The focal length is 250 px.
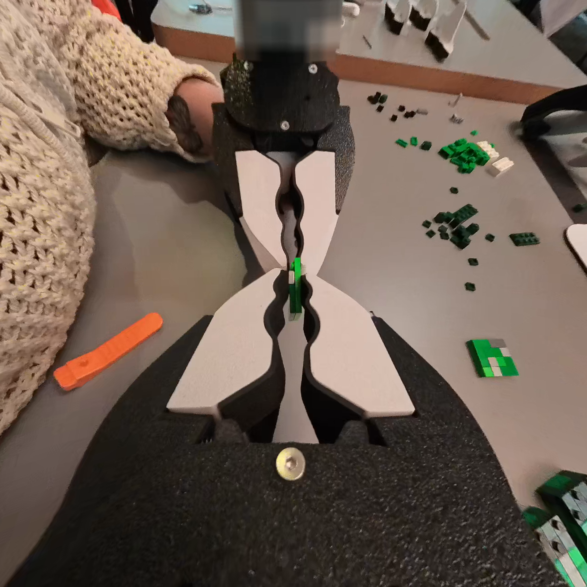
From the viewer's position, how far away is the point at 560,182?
353 millimetres

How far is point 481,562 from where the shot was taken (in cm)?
3.8

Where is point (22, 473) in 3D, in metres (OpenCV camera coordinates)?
(-0.166, 0.110, 0.151)

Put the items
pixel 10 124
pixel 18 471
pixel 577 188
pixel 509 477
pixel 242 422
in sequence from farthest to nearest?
pixel 577 188 → pixel 509 477 → pixel 18 471 → pixel 10 124 → pixel 242 422

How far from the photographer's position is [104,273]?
0.212m

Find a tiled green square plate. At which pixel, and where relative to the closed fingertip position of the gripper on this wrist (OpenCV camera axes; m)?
[492,357], offset (0.173, 0.065, 0.071)

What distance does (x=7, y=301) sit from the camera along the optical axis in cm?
10.2

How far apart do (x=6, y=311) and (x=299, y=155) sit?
17.8cm

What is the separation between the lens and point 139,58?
217mm

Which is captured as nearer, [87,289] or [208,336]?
[208,336]

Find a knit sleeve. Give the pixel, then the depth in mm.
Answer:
(63, 158), 131 mm

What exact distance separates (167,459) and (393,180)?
0.350 meters

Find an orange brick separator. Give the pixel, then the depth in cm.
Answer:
(108, 351), 18.0 cm

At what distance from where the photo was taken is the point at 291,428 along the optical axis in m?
0.179

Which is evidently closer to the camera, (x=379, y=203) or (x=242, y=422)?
(x=242, y=422)

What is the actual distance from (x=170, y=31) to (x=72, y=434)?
1.646 ft

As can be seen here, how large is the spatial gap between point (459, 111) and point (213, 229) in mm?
452

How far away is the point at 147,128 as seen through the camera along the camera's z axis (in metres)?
0.235

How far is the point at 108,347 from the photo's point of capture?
0.594 ft

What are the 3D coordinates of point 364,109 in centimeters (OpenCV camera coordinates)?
(10.7, -27.9, 37.3)
